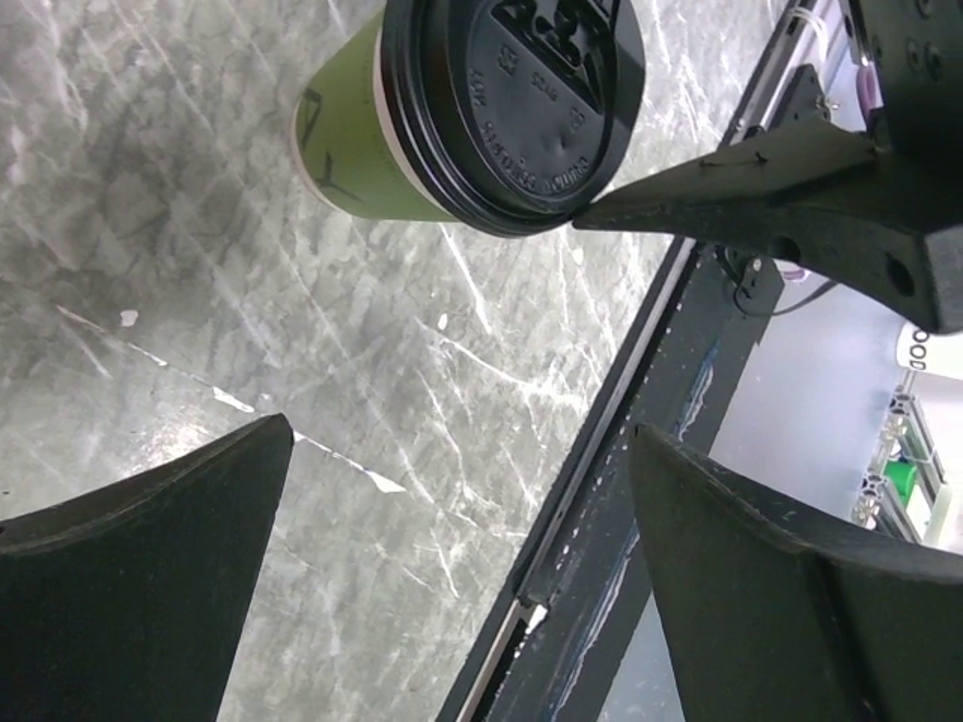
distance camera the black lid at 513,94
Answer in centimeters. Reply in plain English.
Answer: It's 16.1 cm away.
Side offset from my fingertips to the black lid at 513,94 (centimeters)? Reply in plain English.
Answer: Approximately 1.4 cm right.
